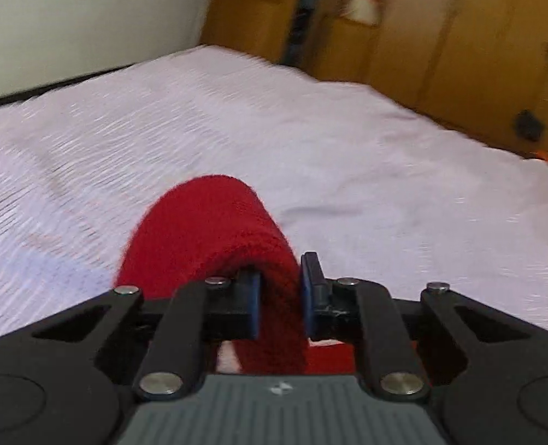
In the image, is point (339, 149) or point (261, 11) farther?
point (261, 11)

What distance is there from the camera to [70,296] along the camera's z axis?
33.9cm

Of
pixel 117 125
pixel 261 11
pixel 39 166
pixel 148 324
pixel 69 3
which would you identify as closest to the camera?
pixel 148 324

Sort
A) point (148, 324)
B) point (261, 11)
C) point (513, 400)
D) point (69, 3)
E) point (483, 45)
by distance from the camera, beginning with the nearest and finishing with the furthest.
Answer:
point (513, 400) → point (148, 324) → point (69, 3) → point (483, 45) → point (261, 11)

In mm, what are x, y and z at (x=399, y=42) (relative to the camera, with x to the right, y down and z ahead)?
(836, -1178, 2467)

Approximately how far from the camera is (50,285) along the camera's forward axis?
339 millimetres

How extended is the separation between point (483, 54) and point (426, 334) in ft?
9.424

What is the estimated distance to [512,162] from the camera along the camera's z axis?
1305mm

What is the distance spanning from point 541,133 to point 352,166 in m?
2.382

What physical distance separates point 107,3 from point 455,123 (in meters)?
2.379

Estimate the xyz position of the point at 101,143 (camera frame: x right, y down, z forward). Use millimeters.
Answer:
(-270, -118, 599)

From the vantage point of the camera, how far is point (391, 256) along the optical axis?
0.560 meters

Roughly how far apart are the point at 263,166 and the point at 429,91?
89.06 inches

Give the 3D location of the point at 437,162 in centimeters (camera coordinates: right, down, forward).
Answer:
(40.9, -14.4, 97.5)

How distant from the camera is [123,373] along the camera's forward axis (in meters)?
0.081

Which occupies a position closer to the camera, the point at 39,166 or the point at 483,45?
the point at 39,166

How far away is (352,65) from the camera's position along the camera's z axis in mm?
2715

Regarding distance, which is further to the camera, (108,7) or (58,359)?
(108,7)

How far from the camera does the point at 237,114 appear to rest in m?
0.864

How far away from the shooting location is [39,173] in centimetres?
46.8

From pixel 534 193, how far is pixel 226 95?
92.3cm

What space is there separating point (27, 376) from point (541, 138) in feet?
10.423

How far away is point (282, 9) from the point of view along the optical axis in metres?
2.833
